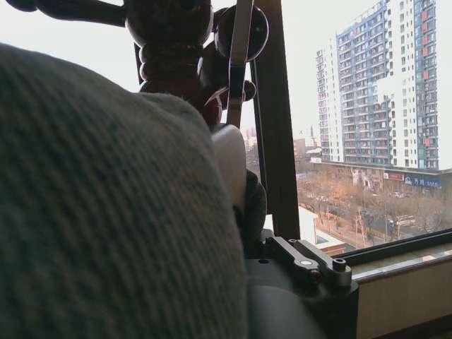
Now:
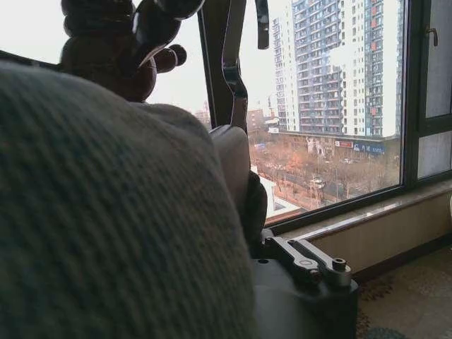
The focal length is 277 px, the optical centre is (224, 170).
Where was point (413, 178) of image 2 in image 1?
out of view
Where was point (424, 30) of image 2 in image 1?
out of view
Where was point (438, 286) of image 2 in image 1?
out of view
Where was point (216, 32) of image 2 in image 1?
[260, 65]
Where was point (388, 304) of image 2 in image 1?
out of view
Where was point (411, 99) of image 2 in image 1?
out of view
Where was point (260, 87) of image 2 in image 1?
[303, 117]
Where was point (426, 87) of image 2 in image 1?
out of view
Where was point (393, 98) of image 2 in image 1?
[450, 128]
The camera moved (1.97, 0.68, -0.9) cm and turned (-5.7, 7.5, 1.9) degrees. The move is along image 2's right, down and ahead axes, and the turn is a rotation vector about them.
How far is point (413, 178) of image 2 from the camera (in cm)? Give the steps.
Same point in image 1: out of view, so can't triangulate
Depth ≈ 172.3 cm
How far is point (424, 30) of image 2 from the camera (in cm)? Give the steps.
Same point in image 1: out of view, so can't triangulate
Depth ≈ 158.2 cm
